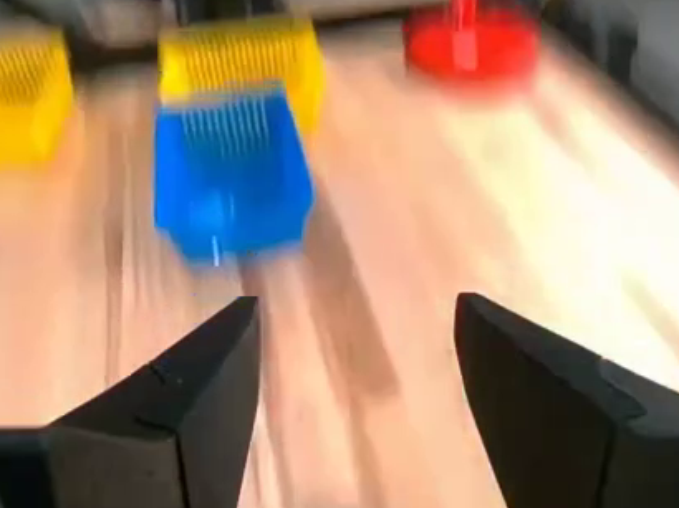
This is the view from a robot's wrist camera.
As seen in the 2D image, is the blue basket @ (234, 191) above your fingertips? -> yes
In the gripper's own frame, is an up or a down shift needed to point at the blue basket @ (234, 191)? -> down
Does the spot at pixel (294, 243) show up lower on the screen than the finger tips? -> no
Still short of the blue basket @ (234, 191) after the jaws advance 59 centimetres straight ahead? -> no
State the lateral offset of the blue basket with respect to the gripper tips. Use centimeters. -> left by 8.3 centimetres
